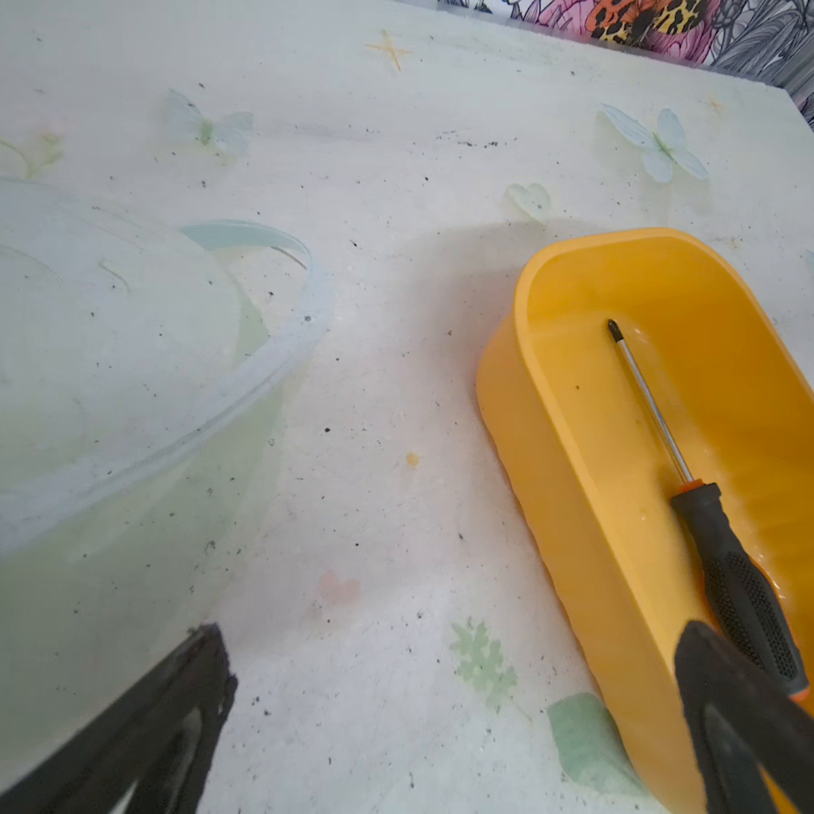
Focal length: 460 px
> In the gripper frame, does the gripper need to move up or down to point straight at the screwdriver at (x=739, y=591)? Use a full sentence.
You'd move down.
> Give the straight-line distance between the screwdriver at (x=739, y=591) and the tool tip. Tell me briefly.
Distance from the fingertips to the screwdriver at (x=739, y=591): 19.9 centimeters.
